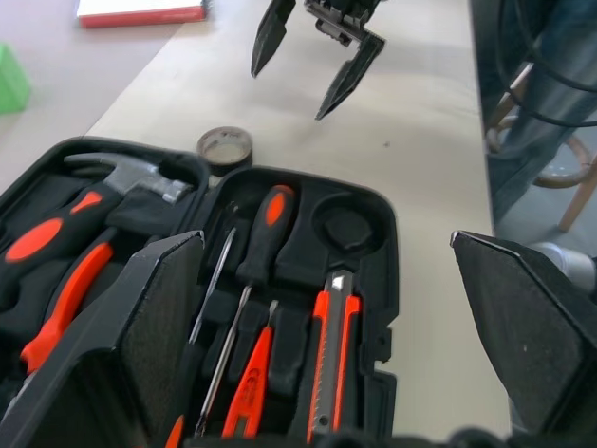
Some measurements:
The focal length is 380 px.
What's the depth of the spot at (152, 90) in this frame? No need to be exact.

37 centimeters

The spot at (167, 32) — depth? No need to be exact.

45 centimeters

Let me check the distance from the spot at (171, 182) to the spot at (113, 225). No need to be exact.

5 centimeters

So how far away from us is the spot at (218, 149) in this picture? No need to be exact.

32 centimeters

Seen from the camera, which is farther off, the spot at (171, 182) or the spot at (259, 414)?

the spot at (171, 182)

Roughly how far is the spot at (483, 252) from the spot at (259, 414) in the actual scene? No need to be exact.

16 centimeters

